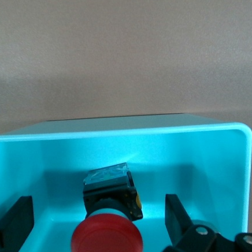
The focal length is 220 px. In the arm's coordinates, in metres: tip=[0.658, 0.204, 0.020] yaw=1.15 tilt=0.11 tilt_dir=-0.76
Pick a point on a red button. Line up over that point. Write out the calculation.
Red button: at (107, 237)
Going straight down, the gripper lands at: (104, 179)
Error right in the picture ≈ 0.009 m
Error up in the picture ≈ 0.009 m, after correcting for the viewing angle (in raw pixels, the point is below the landing spot)
Picture right, in the arm's axes = (cos(yaw), sin(yaw)) = (cos(1.15), sin(1.15)) = (0.408, 0.913)
Picture up, in the arm's axes = (-sin(yaw), cos(yaw)) = (-0.913, 0.408)
Move = error right × picture right + error up × picture up = 0.009 × (0.408, 0.913) + 0.009 × (-0.913, 0.408) = (-0.005, 0.012) m
New position = tip + move = (0.658, 0.204) + (-0.005, 0.012) = (0.653, 0.216) m
Length of the move = √((-0.005)² + 0.012²) = 0.013 m
Lined up before moving (within 0.02 m)? 0.013 < 0.02, so yes
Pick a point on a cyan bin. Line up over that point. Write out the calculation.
Cyan bin: at (228, 166)
Going straight down, the gripper lands at: (104, 179)
Error right in the picture ≈ 0.080 m
Error up in the picture ≈ 0.036 m
Picture right, in the arm's axes = (cos(yaw), sin(yaw)) = (cos(1.15), sin(1.15)) = (0.408, 0.913)
Picture up, in the arm's axes = (-sin(yaw), cos(yaw)) = (-0.913, 0.408)
Move = error right × picture right + error up × picture up = 0.080 × (0.408, 0.913) + 0.036 × (-0.913, 0.408) = (0.000, 0.088) m
New position = tip + move = (0.658, 0.204) + (0.000, 0.088) = (0.658, 0.292) m
Length of the move = √(0.000² + 0.088²) = 0.088 m
Lined up before moving (within 0.02 m)? 0.088 ≥ 0.02, so no
